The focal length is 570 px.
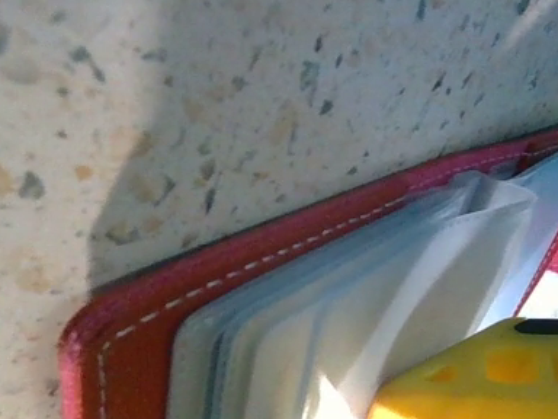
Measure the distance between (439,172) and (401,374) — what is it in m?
0.045

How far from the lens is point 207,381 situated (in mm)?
70

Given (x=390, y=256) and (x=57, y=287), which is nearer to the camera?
(x=57, y=287)

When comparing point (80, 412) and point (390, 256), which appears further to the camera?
point (390, 256)

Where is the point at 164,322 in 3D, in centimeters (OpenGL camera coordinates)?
(-1.3, -1.3, -6.3)

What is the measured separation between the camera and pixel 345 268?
3.11 inches

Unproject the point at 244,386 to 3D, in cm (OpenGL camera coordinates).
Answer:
(-0.5, -2.4, -7.5)

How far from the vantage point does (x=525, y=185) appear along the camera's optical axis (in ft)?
0.399

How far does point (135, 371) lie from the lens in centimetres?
6.3

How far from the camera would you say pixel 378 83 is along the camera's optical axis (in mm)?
77

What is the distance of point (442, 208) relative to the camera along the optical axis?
9.4 centimetres

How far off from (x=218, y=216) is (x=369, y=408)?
0.219 feet

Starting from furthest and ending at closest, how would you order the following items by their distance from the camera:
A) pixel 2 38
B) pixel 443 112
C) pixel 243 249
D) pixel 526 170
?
pixel 526 170 > pixel 443 112 > pixel 243 249 > pixel 2 38

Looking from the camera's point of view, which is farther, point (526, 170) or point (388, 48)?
point (526, 170)

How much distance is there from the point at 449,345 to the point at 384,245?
0.056 metres

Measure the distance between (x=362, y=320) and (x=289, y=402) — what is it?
17 millimetres

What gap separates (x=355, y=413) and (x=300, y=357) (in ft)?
0.114

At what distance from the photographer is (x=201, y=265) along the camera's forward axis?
64mm

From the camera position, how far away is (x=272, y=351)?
7.4 centimetres

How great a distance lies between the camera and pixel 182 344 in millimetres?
64

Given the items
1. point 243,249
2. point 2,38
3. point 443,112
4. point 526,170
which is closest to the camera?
point 2,38

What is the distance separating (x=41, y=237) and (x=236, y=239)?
0.079ft

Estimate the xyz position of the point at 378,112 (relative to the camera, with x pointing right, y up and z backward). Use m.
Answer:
(0.014, 0.013, -0.080)
